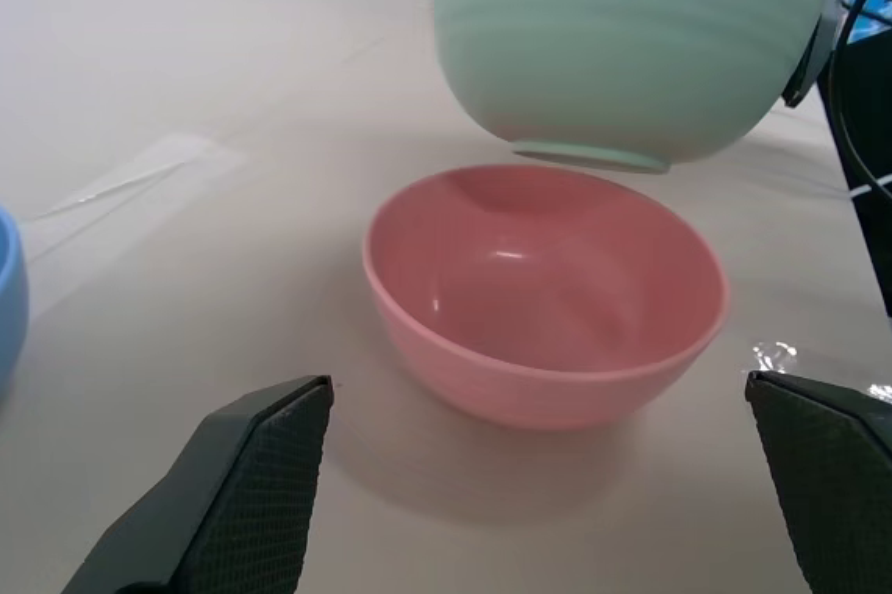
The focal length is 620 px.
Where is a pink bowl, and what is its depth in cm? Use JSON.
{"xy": [549, 297], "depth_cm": 28.1}
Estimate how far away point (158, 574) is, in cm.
5.6
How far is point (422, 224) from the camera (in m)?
0.268
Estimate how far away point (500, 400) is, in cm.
19.7
